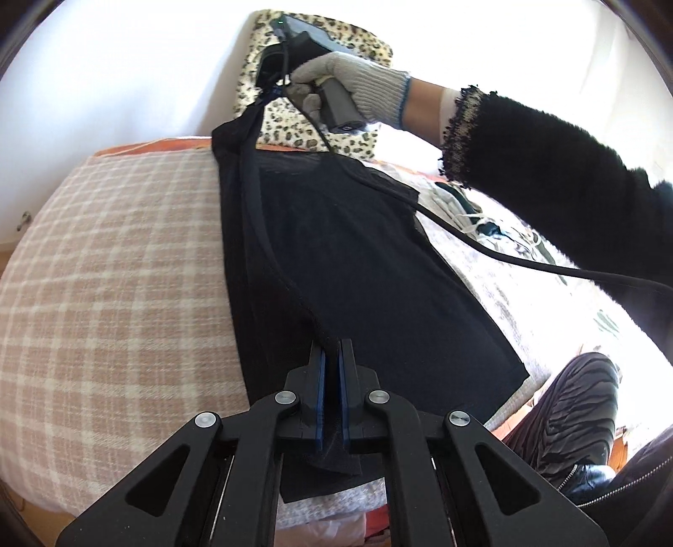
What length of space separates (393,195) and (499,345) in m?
0.310

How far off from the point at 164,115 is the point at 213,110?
133 millimetres

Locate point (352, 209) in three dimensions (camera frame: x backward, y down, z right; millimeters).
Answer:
(-378, -103, 31)

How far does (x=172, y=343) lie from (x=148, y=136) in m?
0.628

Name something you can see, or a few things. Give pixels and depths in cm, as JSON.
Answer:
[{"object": "black garment", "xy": [370, 269], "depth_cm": 29.3}]

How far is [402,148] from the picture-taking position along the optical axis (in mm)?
740

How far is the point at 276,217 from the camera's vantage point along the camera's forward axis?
30.9 centimetres

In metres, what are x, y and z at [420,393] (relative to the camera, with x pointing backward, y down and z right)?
(-0.203, 0.101, 0.078)

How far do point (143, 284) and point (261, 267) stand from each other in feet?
0.439

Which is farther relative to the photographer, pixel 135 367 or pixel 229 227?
pixel 229 227

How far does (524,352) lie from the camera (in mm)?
285

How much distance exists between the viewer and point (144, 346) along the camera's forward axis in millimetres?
162

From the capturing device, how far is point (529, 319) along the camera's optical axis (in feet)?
1.141

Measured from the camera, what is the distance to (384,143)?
70.9 centimetres

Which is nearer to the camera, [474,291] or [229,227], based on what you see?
[229,227]

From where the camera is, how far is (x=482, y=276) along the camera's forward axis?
38.1 cm

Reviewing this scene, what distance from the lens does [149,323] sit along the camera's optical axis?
0.176 m

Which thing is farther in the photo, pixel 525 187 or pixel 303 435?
pixel 525 187
